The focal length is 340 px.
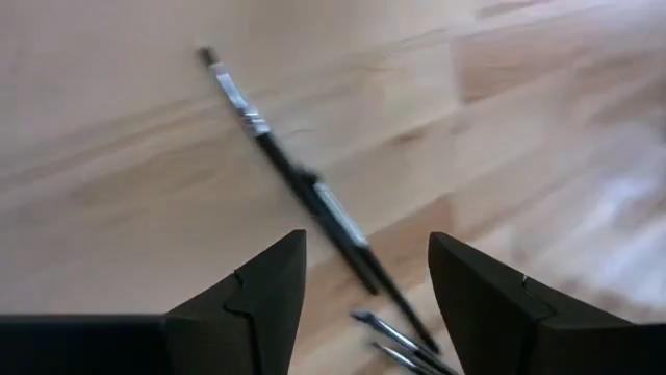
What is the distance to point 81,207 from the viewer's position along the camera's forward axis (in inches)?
4.46

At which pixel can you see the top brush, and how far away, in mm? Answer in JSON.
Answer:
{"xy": [297, 179], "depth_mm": 151}

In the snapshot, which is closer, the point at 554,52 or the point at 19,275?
the point at 19,275

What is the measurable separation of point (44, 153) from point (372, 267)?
0.145m

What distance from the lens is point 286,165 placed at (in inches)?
5.80

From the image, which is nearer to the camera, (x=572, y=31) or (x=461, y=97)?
(x=461, y=97)

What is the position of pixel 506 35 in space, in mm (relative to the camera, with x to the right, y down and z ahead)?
(103, -93, 201)

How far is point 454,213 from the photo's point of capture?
8.10 inches

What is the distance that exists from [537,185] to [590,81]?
9.5cm

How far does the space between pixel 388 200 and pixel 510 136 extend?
104 mm

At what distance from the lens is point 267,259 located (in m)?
0.081

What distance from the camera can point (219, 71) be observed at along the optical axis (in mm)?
127

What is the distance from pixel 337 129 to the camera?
157 millimetres

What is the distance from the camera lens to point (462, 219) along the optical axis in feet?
0.691

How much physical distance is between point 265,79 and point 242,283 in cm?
9.3

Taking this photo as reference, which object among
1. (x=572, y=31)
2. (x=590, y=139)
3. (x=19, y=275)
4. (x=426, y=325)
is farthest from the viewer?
(x=590, y=139)

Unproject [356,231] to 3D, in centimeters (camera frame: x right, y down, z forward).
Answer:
(1.1, 2.1, 17.2)

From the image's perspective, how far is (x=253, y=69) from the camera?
0.437 feet
